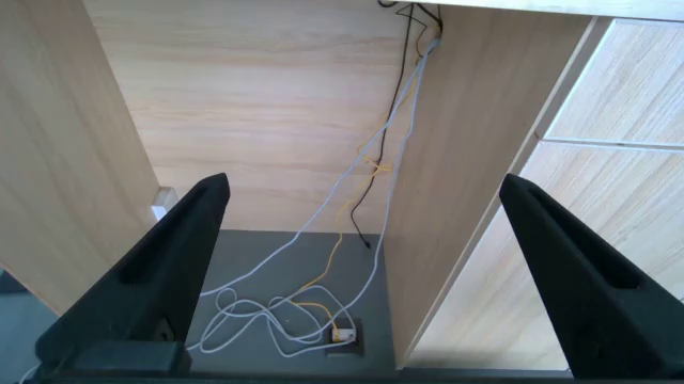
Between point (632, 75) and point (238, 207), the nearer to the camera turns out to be point (632, 75).
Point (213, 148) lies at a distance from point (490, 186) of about 0.747 m.
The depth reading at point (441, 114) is 0.681 m.
